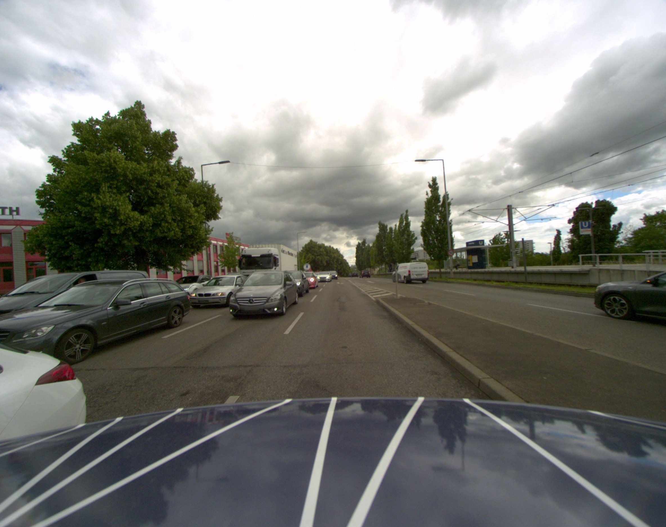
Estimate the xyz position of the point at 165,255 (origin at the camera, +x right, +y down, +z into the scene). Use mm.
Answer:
(-11298, -564, 17522)

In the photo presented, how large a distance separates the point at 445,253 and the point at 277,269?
54.4 feet

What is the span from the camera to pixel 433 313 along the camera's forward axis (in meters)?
8.06

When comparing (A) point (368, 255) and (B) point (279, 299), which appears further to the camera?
(A) point (368, 255)

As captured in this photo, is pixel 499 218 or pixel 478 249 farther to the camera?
pixel 478 249

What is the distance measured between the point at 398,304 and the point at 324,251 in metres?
66.4

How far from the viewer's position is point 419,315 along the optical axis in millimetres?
7736

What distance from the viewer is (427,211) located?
89.1 feet

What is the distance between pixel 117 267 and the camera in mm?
17665

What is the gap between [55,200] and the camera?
49.9ft

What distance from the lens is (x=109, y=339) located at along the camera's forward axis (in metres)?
5.34

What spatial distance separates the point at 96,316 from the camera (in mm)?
5207

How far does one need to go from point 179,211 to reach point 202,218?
1627 millimetres

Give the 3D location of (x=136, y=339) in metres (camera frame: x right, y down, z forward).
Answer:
(-4.61, 1.78, 6.04)

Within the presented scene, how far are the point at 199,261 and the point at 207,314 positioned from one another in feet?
109

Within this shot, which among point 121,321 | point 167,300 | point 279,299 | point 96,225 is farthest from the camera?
point 96,225

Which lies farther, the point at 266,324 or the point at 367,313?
the point at 367,313

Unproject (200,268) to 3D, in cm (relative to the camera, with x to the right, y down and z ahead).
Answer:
(-2029, 72, 3977)

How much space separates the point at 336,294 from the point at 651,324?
41.3ft

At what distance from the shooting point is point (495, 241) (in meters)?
47.0

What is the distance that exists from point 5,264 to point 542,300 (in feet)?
144

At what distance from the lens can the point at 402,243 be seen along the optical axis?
36.5 m

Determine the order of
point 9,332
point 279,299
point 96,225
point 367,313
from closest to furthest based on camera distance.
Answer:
point 9,332, point 279,299, point 367,313, point 96,225
